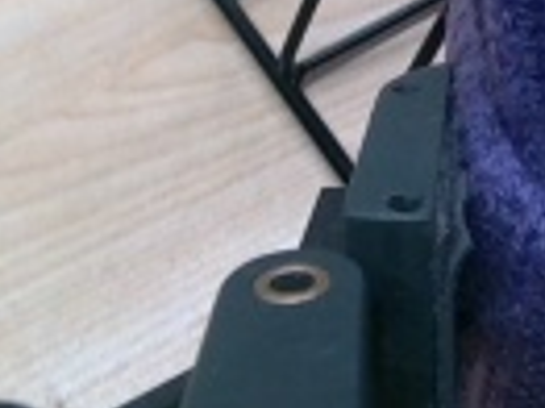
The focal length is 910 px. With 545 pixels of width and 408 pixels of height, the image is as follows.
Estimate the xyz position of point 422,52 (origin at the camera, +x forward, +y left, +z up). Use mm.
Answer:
(208, -35, 35)

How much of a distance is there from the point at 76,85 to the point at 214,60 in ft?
0.102

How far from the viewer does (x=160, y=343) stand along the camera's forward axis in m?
0.194

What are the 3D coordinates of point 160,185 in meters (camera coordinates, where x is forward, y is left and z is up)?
(0.207, 0.023, 0.005)

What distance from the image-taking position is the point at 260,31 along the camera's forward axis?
0.221 m

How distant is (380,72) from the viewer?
0.695 ft

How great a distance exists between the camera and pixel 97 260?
202 mm

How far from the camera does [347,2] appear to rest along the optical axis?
0.221 meters

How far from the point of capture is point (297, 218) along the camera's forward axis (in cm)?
20.0

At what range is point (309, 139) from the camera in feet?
0.679

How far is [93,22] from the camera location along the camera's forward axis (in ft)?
0.745

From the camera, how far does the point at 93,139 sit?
21.4 cm

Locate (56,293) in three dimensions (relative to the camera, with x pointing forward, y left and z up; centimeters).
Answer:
(20.1, 4.2, -1.7)
